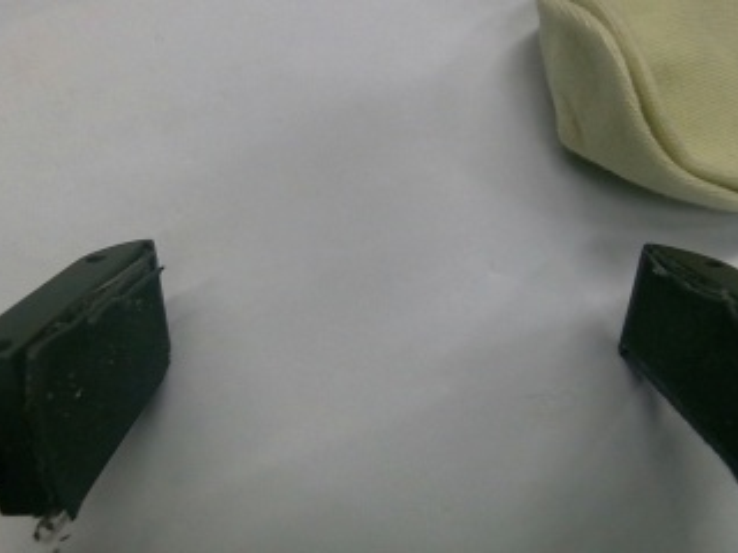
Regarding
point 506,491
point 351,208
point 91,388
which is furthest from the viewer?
point 351,208

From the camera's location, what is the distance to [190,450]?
0.09 m

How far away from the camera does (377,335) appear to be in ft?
0.33

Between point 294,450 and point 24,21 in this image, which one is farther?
point 24,21

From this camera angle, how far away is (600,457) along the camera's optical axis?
0.09 m

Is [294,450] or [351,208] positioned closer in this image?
[294,450]

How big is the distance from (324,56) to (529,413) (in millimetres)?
98

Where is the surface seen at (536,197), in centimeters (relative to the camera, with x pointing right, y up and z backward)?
(3.8, 1.8, -11.3)

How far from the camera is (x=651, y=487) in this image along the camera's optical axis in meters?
0.09

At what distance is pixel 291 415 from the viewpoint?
0.303 ft

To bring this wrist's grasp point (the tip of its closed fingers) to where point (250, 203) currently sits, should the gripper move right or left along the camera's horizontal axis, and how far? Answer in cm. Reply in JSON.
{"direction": "left", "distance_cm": 3.5}

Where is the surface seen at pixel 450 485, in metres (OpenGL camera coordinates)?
(0.014, -0.037, -0.088)

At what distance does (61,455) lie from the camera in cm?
6.2

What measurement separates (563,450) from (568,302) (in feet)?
0.10

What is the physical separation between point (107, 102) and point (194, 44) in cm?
2.7

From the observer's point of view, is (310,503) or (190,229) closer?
(310,503)

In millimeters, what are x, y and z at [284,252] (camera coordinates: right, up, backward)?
(-18, 5, -106)

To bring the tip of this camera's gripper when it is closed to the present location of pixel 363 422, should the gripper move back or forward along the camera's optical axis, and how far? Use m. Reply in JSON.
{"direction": "back", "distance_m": 0.019}

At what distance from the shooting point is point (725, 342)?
68mm

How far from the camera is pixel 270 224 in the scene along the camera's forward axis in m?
0.11

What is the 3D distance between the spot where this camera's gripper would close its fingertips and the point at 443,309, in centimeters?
1.3

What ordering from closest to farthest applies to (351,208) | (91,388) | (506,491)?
(91,388) < (506,491) < (351,208)

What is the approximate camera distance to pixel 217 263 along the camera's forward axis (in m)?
0.10

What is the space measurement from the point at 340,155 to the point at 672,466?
9.1 cm

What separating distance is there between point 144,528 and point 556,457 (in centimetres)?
7.3

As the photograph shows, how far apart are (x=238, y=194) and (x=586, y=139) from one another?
7.4 cm

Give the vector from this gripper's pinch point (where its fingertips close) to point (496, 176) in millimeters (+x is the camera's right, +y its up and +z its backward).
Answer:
(21, 25, -4)
